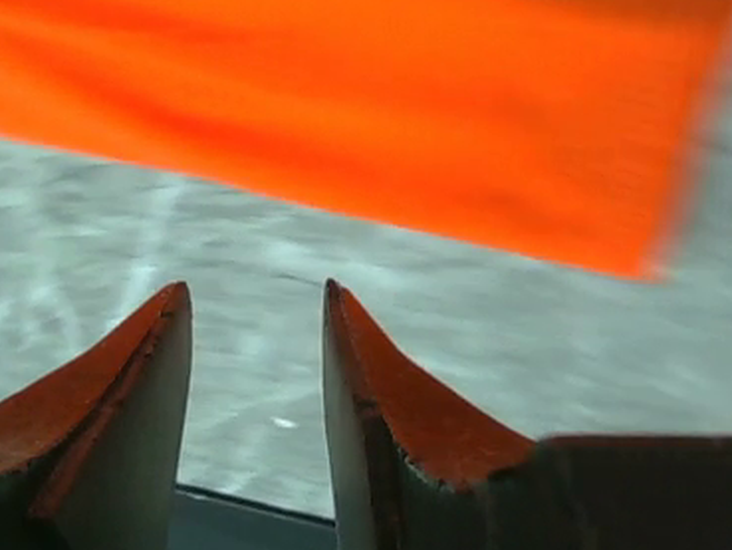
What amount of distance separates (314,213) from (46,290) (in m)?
0.131

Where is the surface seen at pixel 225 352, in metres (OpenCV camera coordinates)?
(-0.058, 0.031, 0.318)

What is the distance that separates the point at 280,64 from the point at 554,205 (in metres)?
0.089

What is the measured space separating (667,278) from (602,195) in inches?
1.57

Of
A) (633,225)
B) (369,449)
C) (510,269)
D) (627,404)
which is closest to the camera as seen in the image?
(369,449)

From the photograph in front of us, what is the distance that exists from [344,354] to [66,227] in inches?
8.09

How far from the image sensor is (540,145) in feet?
0.724

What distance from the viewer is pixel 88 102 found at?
233 mm

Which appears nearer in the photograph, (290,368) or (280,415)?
(290,368)

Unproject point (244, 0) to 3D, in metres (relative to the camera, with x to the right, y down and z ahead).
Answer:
(-0.033, -0.075, 0.205)

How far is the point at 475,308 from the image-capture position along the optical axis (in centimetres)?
27.3

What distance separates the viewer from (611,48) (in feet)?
0.650

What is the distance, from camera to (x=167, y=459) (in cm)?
12.6

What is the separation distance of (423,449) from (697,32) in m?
0.158

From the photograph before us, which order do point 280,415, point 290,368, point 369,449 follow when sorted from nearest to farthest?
1. point 369,449
2. point 290,368
3. point 280,415

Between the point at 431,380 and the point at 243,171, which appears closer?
the point at 431,380

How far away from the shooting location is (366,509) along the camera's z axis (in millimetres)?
82

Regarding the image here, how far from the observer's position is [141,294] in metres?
0.303

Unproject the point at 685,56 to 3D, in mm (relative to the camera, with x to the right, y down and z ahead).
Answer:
(79, -54, 197)

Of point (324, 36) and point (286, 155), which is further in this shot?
point (286, 155)

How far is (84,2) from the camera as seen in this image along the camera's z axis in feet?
0.680

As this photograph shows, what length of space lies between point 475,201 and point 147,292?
0.138 m

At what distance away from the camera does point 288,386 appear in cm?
32.5
